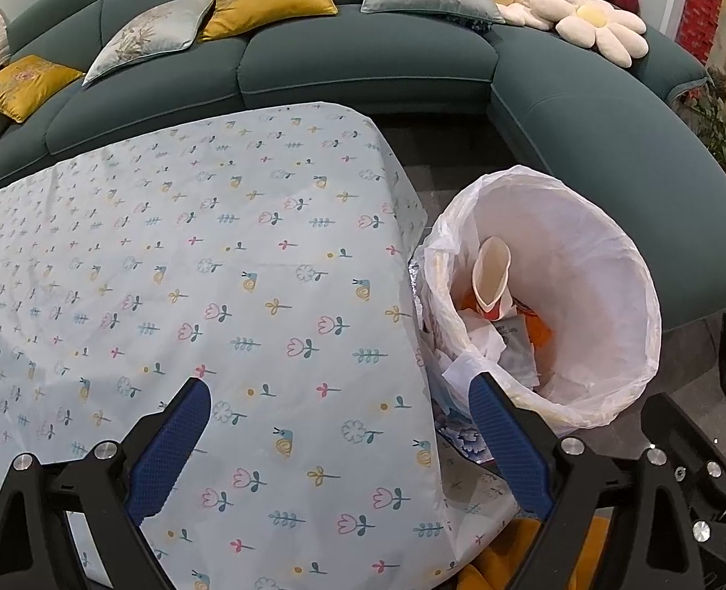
Pixel (560, 53) has a depth from the camera of 69.7 centimeters.
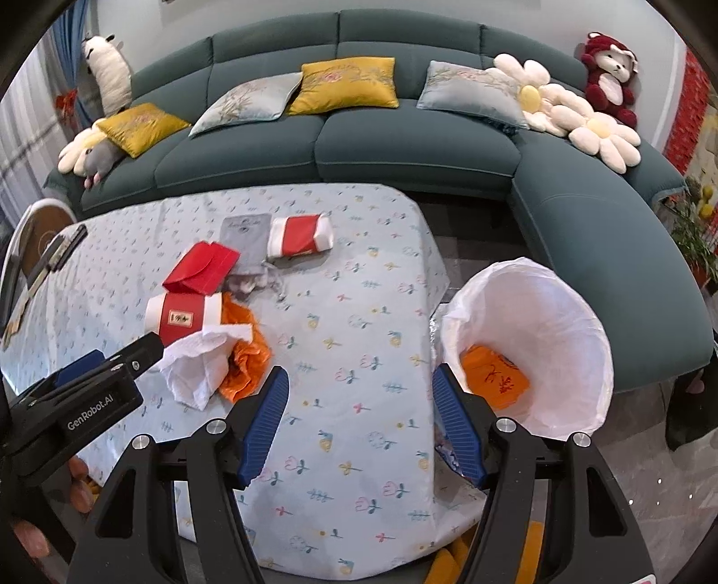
Pixel (283, 80) has a depth from the camera of 89.3 centimeters.
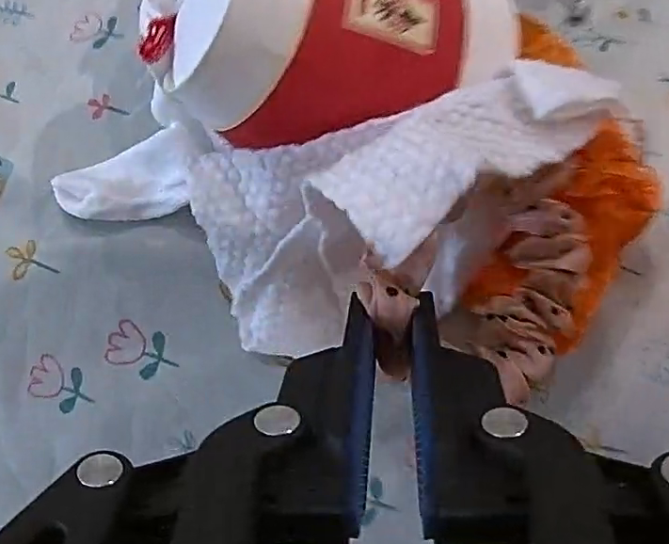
Pixel (442, 46) has a depth from the camera of 13.6 centimeters.
